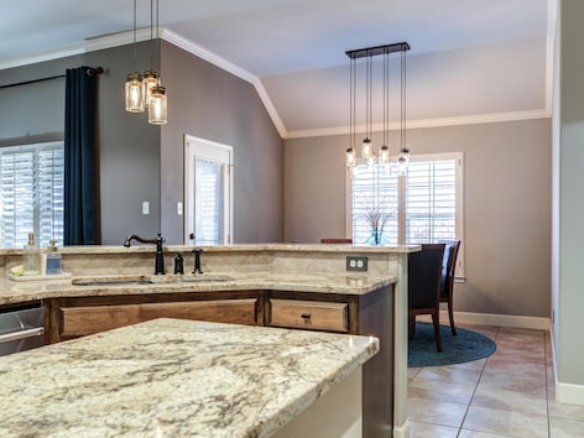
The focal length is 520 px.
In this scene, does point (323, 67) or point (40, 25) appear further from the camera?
point (323, 67)

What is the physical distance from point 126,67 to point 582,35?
3638 millimetres

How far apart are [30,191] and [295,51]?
309cm

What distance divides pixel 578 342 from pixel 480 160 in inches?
128

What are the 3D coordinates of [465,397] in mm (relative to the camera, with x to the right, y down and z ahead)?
(1179, 1217, 3542)

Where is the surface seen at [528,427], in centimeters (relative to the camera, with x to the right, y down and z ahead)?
(136, 120, 300)

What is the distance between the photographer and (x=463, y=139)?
6.32m

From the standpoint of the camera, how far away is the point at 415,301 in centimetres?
488

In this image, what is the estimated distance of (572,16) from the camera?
3.39 meters

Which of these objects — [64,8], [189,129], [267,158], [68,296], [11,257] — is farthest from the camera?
[267,158]

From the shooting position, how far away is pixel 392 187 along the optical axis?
6.59 m

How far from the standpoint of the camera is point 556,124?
14.2 ft

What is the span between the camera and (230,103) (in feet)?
18.7

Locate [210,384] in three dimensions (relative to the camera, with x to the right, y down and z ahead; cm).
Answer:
(-14, 29, 89)

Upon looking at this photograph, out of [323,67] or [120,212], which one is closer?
[120,212]

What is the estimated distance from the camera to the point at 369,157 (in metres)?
4.98

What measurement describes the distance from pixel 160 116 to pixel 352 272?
1.29 meters

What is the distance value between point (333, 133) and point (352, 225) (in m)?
1.25

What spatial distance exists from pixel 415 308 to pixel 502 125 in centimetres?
264

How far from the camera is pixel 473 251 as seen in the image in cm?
626

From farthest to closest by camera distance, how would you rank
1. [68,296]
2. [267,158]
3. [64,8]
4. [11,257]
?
1. [267,158]
2. [64,8]
3. [11,257]
4. [68,296]

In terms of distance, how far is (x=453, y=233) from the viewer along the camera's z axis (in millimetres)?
6326
